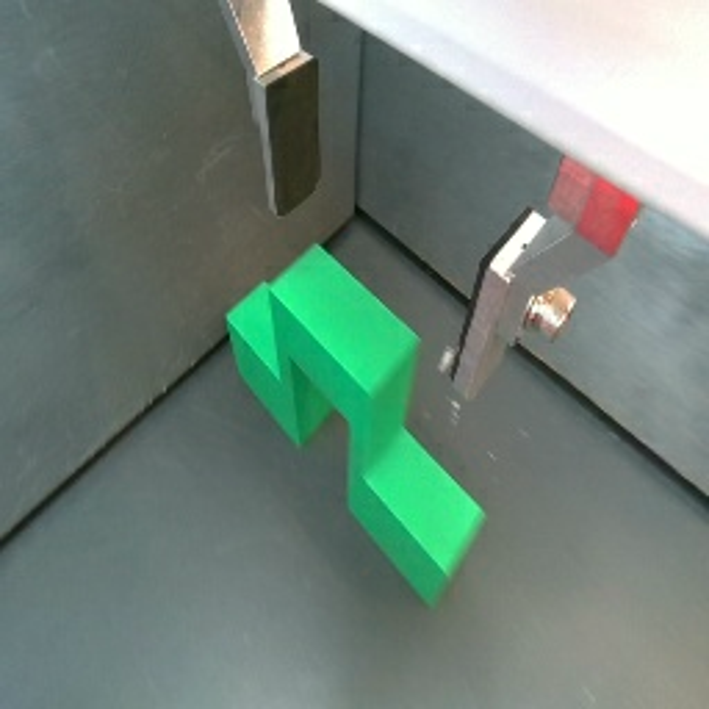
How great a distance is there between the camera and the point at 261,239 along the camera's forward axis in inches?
12.15

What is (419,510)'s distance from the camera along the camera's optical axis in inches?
8.02

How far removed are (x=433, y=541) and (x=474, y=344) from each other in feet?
0.316

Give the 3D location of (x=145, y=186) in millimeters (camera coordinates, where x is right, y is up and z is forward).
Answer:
(-123, 78, 264)

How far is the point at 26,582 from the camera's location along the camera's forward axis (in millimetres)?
227

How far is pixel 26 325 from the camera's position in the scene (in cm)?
23.3

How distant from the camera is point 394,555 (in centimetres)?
22.7

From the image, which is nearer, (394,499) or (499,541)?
(394,499)

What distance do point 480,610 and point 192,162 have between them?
0.263 meters

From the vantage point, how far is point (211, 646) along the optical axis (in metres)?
0.216

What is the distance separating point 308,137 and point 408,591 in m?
0.176

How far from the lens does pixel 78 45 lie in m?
0.241

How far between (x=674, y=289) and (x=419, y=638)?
8.34 inches

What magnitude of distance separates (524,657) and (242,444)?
0.178 metres

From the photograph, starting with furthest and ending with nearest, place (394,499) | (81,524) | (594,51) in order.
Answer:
(81,524)
(394,499)
(594,51)

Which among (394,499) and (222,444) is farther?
(222,444)

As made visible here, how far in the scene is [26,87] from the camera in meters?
0.229

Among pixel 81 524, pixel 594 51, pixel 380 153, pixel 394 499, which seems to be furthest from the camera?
pixel 380 153

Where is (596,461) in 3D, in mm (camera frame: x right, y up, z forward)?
(155, -48, 266)

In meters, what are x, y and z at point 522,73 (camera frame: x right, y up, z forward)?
(0.027, 0.033, 0.067)

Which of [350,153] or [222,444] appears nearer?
[222,444]

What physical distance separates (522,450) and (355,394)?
0.473ft

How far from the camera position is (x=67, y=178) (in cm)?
24.1
